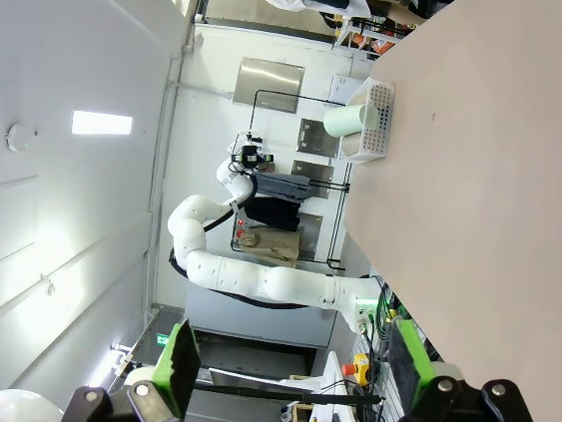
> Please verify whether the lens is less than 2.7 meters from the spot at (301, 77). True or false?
false
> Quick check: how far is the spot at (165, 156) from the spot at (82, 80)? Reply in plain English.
That's roughly 2.03 meters.
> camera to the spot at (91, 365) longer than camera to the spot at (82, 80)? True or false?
true
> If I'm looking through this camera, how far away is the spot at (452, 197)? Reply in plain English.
It's roughly 0.53 meters from the lens.
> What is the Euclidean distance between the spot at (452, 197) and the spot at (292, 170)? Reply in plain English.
Straight line: 3.63 meters.
